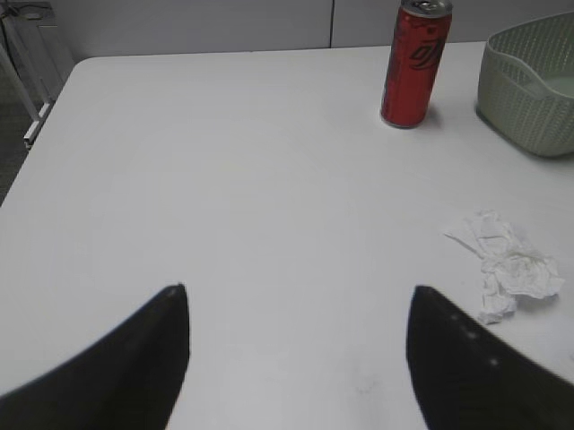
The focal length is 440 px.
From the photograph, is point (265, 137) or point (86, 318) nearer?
point (86, 318)

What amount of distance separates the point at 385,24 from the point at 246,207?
1.334 feet

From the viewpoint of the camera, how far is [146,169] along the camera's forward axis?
51.8 cm

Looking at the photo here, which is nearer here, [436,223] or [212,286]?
[212,286]

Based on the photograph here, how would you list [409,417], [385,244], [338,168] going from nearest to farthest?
[409,417], [385,244], [338,168]

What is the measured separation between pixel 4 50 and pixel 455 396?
4.628 ft

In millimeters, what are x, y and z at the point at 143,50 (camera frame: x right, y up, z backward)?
(-228, 238, -704)

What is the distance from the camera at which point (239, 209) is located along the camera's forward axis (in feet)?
1.541

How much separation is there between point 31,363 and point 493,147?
1.693 feet

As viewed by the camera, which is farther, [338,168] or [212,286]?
[338,168]

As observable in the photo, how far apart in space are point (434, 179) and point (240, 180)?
0.216 meters

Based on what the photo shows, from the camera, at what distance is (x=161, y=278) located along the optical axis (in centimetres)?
41.1

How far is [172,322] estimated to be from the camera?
0.105 meters

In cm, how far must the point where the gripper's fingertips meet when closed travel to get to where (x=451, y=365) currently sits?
4.3

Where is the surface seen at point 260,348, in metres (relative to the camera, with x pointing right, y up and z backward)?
(-0.022, -0.121, -0.361)

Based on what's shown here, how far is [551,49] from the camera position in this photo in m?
0.600

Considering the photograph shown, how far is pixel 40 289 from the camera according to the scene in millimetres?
404

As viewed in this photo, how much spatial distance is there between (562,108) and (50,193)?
55.0 cm

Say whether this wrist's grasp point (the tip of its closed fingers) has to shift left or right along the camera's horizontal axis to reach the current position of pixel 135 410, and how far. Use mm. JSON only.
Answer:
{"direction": "left", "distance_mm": 31}

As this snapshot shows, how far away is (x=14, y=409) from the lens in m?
0.065

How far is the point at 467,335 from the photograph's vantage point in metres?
0.090

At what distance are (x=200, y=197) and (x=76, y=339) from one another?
0.183m

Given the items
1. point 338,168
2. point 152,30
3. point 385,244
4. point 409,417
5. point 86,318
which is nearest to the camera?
point 409,417

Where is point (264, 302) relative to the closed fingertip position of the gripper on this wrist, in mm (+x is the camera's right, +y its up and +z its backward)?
(-23, -59, -270)

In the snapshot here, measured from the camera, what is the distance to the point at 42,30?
1.189 m

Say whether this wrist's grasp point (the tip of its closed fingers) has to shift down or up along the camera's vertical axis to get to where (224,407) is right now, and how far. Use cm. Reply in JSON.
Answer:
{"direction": "down", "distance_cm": 12.2}

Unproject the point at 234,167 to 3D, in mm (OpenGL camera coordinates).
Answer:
(-62, 38, -516)
